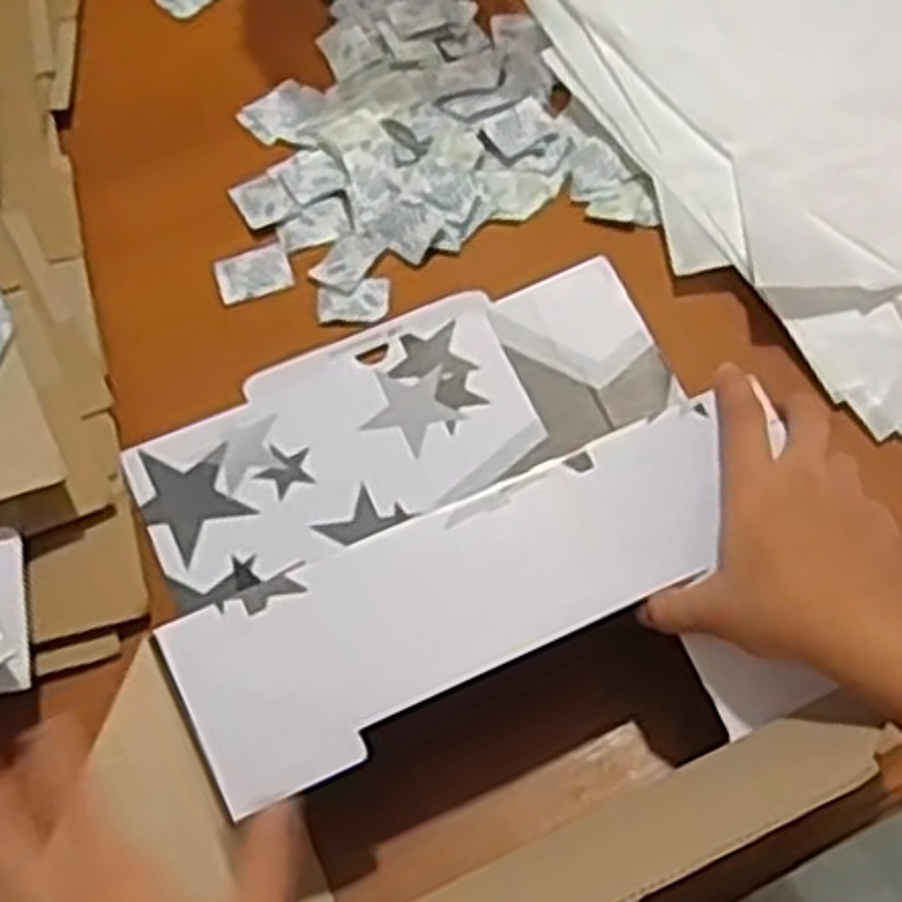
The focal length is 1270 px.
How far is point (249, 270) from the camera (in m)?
0.700
